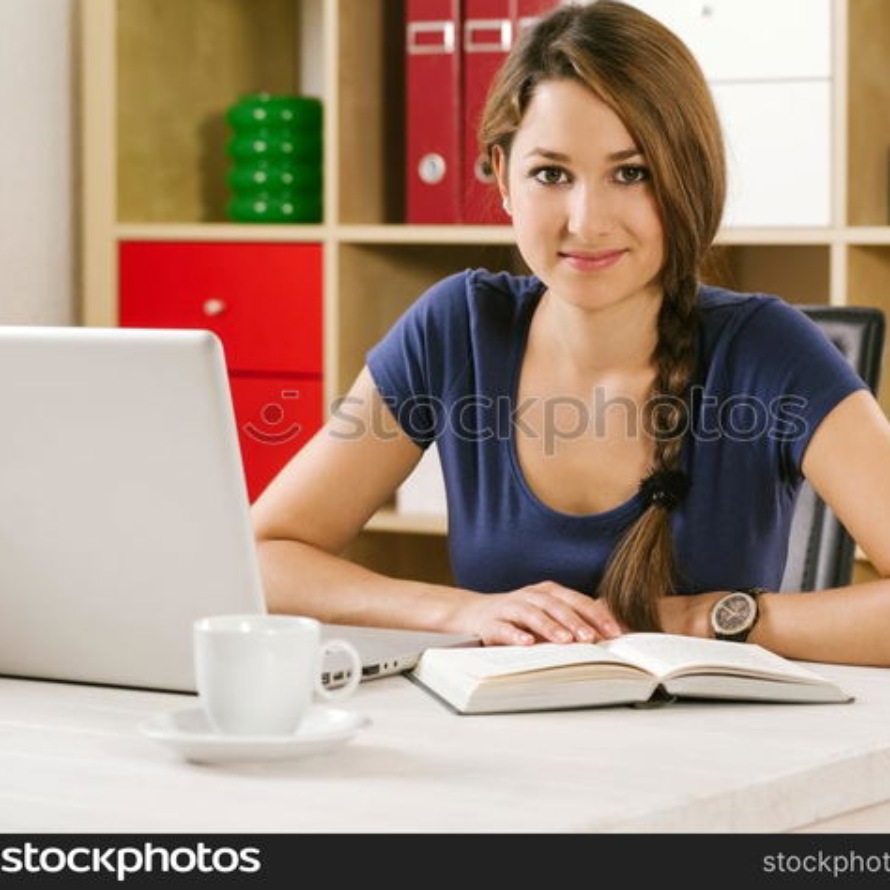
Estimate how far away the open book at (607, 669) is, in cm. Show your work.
Edge pixels: (416, 680), (807, 666)
Physical size ~ 27.2 cm
Size in pixels = sqrt((807 - 416)**2 + (680 - 666)**2) = 391 px
Focal length ~ 1940 px
Depth = focal length * physical size / size in pixels = 1940 * 27.2 / 391 = 135.0 cm
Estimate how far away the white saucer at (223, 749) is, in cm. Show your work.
Edge pixels: (145, 730), (363, 728)
Physical size ~ 12.8 cm
Size in pixels = sqrt((363 - 145)**2 + (730 - 728)**2) = 218 px
Depth = focal length * physical size / size in pixels = 1940 * 12.8 / 218 = 113.9 cm
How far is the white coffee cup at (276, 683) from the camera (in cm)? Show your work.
Edge pixels: (194, 675), (361, 675)
Physical size ~ 9.9 cm
Size in pixels = 361 - 194 = 167 px
Depth = focal length * physical size / size in pixels = 1940 * 9.9 / 167 = 115.0 cm
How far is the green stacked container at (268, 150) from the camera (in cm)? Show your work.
Edge pixels: (271, 93), (271, 223)
Physical size ~ 22.1 cm
Size in pixels = 223 - 93 = 130 px
Depth = focal length * physical size / size in pixels = 1940 * 22.1 / 130 = 329.8 cm
